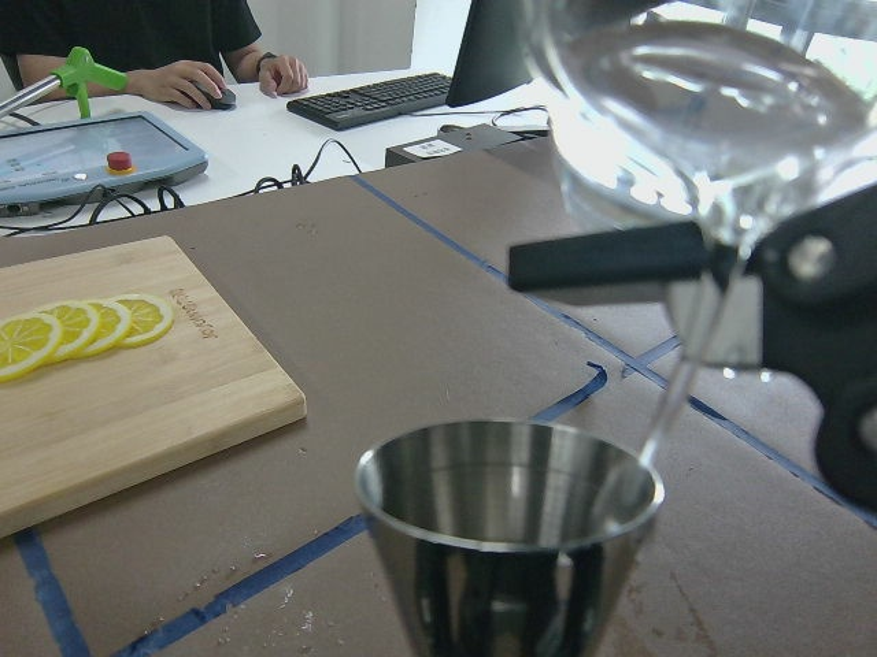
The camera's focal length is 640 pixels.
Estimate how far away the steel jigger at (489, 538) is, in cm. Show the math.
Actual size ~ 6.3 cm
Opposite edges: (372, 538), (647, 538)
Size in pixels = 647 - 372 = 275 px
Depth = focal length * actual size / size in pixels = 640 * 6.3 / 275 = 14.7 cm
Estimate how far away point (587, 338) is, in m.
0.51
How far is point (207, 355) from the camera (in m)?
0.42
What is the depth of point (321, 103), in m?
1.20
